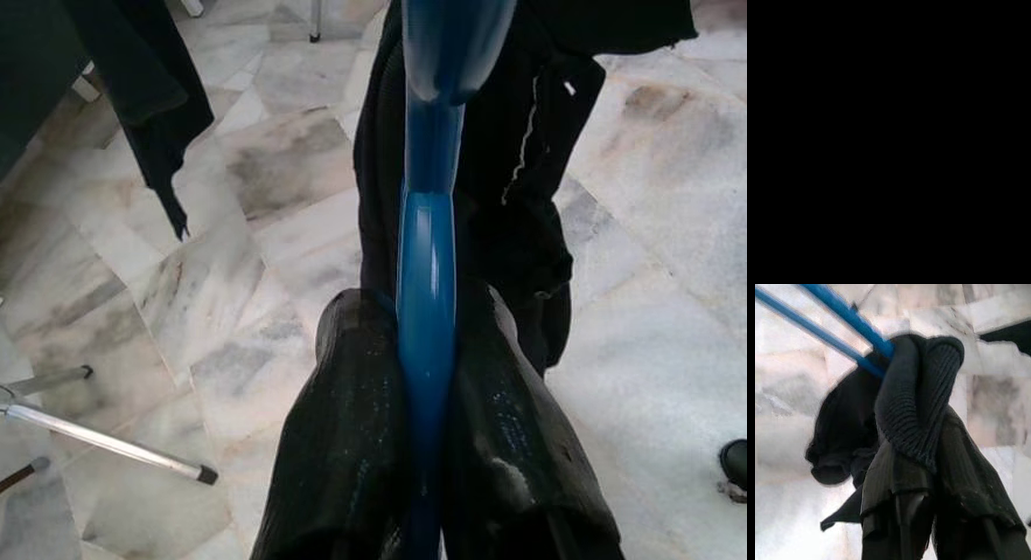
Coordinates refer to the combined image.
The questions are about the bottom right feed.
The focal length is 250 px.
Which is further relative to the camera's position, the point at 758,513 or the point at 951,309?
the point at 951,309

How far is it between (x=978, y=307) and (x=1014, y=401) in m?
0.448

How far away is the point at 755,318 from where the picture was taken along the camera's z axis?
76.7 centimetres

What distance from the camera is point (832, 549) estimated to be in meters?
0.711

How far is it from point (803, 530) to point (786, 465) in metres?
0.193

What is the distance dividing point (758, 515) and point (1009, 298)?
1357 millimetres

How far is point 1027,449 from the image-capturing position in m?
1.006

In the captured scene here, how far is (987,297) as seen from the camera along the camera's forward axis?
3.737 feet

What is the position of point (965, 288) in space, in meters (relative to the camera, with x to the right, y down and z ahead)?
(0.326, -0.596, 1.108)

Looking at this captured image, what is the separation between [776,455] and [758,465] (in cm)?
5.7

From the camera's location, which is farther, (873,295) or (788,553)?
(873,295)

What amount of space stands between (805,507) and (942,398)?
2.425 ft

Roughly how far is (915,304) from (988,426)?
565mm

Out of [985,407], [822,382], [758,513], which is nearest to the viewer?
[758,513]

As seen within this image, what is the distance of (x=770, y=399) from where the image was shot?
73.4 centimetres

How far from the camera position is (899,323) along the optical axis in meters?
0.946

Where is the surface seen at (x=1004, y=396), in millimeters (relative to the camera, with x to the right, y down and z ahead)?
(457, -107, 1032)

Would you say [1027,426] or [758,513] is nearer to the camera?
[758,513]

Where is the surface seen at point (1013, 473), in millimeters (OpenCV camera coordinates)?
(457, 196, 957)

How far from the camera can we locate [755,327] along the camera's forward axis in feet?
2.499

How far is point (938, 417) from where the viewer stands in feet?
0.219

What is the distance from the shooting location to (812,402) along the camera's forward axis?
30.37 inches

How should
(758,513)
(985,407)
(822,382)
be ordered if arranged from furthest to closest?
(985,407), (822,382), (758,513)
